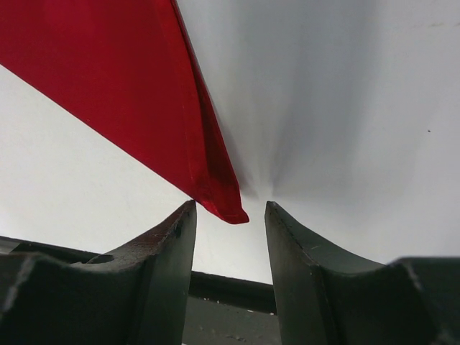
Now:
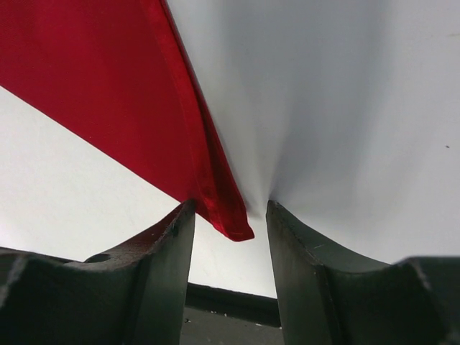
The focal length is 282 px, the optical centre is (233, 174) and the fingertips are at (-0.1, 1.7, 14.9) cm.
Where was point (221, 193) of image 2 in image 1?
[217, 178]
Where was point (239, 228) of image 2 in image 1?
[234, 212]
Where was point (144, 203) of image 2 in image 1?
[142, 187]
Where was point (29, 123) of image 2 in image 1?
[30, 108]
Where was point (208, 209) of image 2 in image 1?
[203, 195]
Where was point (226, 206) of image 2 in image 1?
[221, 191]
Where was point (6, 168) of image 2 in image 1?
[6, 153]
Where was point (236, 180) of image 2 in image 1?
[234, 162]
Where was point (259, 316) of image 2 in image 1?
[251, 303]
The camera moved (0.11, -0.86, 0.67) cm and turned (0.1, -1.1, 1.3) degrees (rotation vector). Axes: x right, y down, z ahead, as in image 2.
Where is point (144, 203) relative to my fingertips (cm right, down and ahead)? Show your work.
Match in image 1: (142, 187)
Lens distortion: small
Corrected for the turn = (142, 187) rotated by (-0.1, 1.1, -1.3) degrees = (148, 189)
Disparity in y = 189 - 203 = -14 px
Pixels from centre = 189 - 174 = 15 px
Depth = (focal length × move down - pixels from centre × move ahead) / disparity = (282 × (-0.86) - 15 × 0.67) / (-14) = (-242.52 - 10.05) / (-14) = -252.57 / (-14) = 18.0 cm
Right of the camera = (x - centre x) × depth / focal length = (144 - 233) × 18.0 / 282 = -5.7 cm
Down from the camera = (y - centre y) × depth / focal length = (203 - 174) × 18.0 / 282 = 1.9 cm
From the fingertips = (right, down, depth) - fingertips = (-5.7, 1.9, 18.0) - (-0.1, 1.7, 14.9) = (-5.6, 0.2, 3.1) cm
Between the fingers? no
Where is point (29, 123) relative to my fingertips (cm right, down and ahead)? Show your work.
Match in image 1: (30, 108)
Lens distortion: small, but the point shifts too little to triangulate reliably
Estimated depth ≈ 18.4 cm
Right of the camera ≈ -13.5 cm
Down from the camera ≈ -3.4 cm
From the fingertips = (right, down, depth) - fingertips = (-13.5, -3.4, 18.4) - (-0.1, 1.7, 14.9) = (-13.4, -5.1, 3.5) cm
Between the fingers? no
